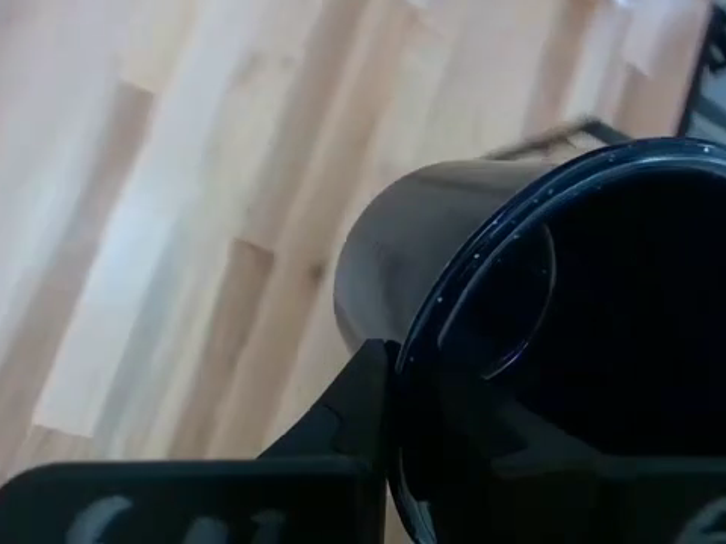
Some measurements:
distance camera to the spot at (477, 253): 8.5 cm
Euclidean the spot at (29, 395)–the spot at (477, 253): 39.3 cm
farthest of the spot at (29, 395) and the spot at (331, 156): The spot at (331, 156)
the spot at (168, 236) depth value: 38.9 cm
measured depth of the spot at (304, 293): 42.3 cm
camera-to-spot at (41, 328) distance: 35.9 cm
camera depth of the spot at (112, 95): 37.8 cm
